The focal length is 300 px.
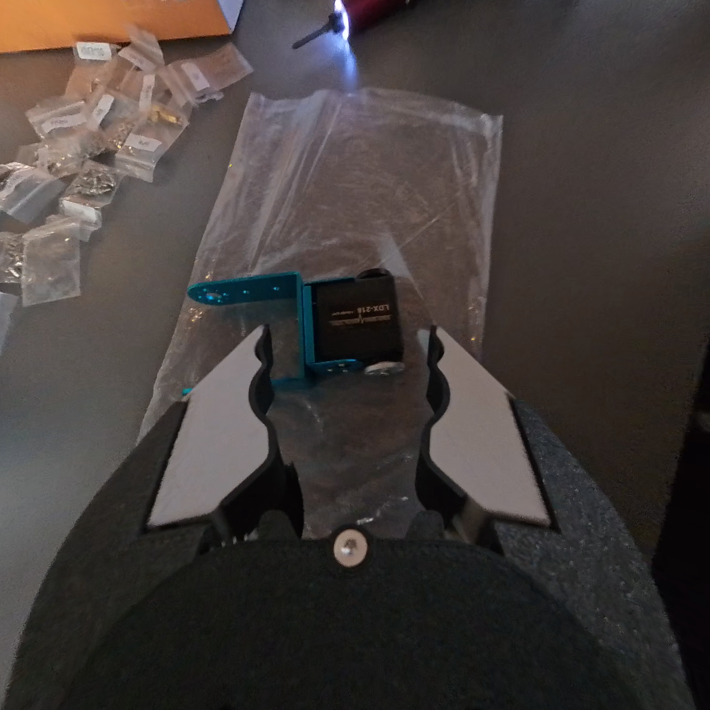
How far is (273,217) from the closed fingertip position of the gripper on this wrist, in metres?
0.096

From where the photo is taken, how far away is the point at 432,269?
0.166m

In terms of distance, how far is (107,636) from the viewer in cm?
4.4

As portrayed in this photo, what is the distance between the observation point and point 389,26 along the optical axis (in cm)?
21.3

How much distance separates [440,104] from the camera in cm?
19.1

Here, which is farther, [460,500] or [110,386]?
[110,386]

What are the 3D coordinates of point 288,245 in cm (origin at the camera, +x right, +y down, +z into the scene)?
(-4.1, -6.7, 18.2)

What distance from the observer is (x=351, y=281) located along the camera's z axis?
0.149 metres

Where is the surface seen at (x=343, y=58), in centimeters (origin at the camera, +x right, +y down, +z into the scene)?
(-0.8, -21.1, 21.2)

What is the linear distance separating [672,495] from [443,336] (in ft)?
0.395

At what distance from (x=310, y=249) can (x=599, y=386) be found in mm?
167

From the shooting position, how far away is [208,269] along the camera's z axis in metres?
0.186

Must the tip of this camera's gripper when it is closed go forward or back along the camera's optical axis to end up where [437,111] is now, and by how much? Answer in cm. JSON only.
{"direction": "forward", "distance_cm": 3.7}

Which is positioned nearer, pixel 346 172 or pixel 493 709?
pixel 493 709

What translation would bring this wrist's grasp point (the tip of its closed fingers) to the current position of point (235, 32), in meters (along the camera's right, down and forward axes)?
(-0.094, -0.239, 0.082)

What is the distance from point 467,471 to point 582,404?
0.355 ft

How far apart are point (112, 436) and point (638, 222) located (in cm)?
30.9

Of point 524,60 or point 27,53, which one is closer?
point 524,60

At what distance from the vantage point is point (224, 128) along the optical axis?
0.212m

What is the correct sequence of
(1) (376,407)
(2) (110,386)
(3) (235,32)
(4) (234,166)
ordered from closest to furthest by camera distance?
(1) (376,407) < (2) (110,386) < (4) (234,166) < (3) (235,32)

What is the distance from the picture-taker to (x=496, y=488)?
0.214 feet

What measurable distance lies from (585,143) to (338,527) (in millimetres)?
248

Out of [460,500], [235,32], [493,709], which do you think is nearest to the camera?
[493,709]

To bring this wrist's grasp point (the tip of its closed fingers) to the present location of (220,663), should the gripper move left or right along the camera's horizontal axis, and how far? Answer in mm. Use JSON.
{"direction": "left", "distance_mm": 18}

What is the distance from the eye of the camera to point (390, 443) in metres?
0.147

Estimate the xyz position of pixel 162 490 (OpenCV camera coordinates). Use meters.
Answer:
(-0.042, 0.029, 0.064)

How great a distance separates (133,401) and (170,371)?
0.027m
